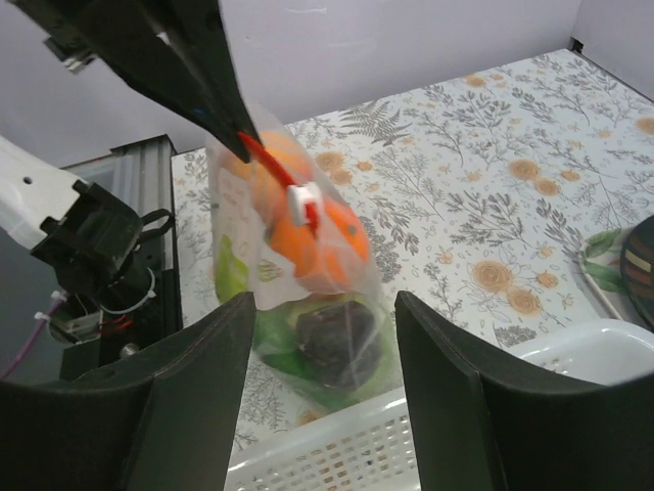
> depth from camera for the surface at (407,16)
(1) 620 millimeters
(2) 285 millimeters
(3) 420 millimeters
1
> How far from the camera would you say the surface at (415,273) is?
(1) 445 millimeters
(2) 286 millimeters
1
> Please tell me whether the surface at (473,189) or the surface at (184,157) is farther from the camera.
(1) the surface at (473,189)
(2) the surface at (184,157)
2
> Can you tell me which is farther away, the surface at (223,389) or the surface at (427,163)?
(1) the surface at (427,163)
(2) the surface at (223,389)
1
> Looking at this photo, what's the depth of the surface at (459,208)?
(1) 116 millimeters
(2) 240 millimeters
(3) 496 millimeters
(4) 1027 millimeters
3
